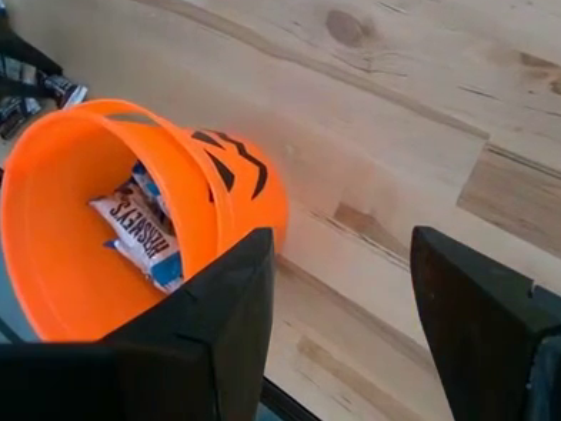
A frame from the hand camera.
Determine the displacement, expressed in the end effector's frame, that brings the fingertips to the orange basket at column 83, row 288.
Move 0.151 m left, 0.119 m down and 0.150 m forward.

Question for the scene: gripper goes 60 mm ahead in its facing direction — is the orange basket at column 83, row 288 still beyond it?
Yep.

